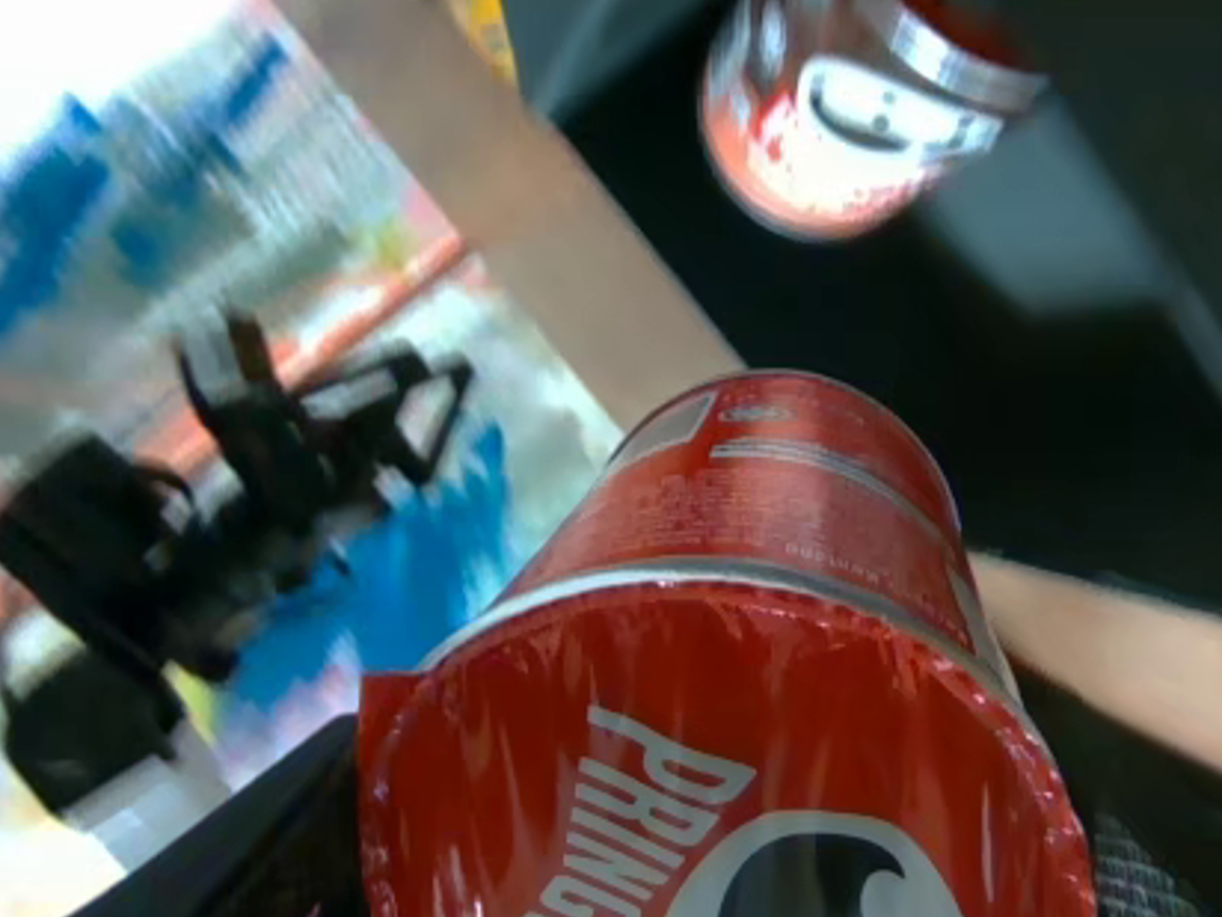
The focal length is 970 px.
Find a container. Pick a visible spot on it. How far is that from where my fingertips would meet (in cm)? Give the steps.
Where the fingertips would meet: pixel (692, 787), depth ≈ 9.5 cm
Container: pixel (707, 767), depth ≈ 8.2 cm
Ahead = object depth − fingertip depth = 8.2 − 9.5 = -1.3 cm
Right of the fingertips ≈ 0.1 cm
Down from the fingertips ≈ -0.6 cm
Straight-line distance = √(ahead² + right² + down²) = √((-1.3)² + 0.1² + (-0.6)²) = 1.4 cm
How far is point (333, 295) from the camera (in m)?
1.234
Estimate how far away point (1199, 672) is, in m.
0.413
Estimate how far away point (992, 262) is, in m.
0.315
